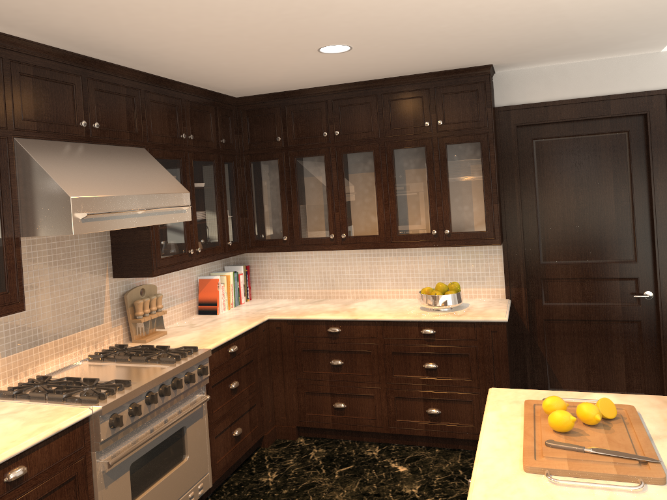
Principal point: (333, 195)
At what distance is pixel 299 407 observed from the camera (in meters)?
4.18

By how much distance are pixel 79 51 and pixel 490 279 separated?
314 centimetres

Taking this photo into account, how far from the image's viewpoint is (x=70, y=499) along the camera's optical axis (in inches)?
95.1

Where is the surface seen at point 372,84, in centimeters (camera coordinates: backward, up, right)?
(-425, 82, 29)

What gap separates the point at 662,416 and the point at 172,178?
2661 millimetres

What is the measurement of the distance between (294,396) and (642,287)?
8.54 feet

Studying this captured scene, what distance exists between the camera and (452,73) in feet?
13.3

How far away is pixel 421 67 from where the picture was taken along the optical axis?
3.91 meters

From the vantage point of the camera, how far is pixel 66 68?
2.93 metres

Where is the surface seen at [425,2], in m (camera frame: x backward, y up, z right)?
(-2.54, 0.85, 0.41)

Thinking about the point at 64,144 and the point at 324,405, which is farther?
the point at 324,405

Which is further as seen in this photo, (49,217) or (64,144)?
(64,144)

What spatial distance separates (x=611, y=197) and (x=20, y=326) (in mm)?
3830

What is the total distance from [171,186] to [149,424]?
127cm

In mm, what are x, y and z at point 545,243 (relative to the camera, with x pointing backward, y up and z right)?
(-4268, -353, 1573)

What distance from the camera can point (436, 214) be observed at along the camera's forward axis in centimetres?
413

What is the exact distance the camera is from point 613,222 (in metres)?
4.11

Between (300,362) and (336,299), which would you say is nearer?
(300,362)

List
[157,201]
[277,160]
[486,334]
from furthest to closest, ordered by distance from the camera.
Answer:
1. [277,160]
2. [486,334]
3. [157,201]

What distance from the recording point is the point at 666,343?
3.94 meters

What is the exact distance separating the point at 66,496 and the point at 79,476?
0.29 feet

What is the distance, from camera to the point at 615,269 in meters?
4.10

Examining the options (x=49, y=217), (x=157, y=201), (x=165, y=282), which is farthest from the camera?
(x=165, y=282)
